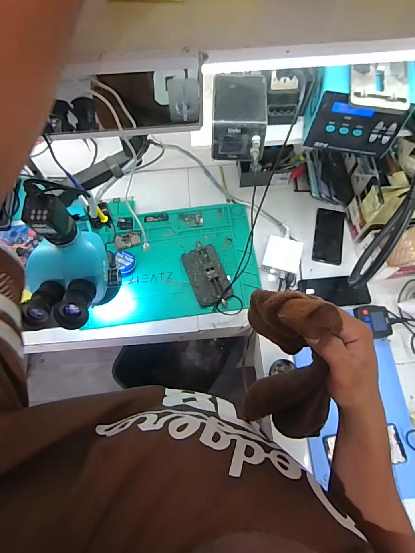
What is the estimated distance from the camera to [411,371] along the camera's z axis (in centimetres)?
72.8

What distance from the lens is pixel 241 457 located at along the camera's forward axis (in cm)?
27.7

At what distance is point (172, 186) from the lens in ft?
3.033

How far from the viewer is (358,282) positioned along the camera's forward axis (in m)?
0.641

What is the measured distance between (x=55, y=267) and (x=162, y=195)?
473 mm

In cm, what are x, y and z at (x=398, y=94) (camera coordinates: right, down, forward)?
(28.7, -27.4, 47.9)

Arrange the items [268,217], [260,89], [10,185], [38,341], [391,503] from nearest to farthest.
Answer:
[10,185] < [391,503] < [260,89] < [38,341] < [268,217]

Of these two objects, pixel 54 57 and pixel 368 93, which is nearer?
pixel 54 57

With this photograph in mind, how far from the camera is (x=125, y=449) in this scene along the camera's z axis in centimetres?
23.7

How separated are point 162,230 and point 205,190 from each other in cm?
18.0

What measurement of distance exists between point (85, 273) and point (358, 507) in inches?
18.86

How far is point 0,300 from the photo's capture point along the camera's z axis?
215mm

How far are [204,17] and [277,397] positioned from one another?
46.2 cm

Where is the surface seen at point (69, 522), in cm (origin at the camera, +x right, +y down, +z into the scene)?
(-7.7, 13.7, 17.7)

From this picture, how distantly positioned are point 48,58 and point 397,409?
0.813 meters

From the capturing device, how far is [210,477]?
0.784 ft

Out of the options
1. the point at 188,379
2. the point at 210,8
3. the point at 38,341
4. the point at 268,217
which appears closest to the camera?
the point at 210,8

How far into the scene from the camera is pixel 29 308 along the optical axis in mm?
468

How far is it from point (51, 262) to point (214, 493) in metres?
0.423

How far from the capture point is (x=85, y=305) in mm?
481

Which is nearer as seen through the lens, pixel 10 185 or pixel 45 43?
pixel 45 43

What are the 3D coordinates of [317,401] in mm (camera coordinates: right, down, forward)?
(122, 139, 353)

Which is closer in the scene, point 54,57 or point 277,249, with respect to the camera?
point 54,57
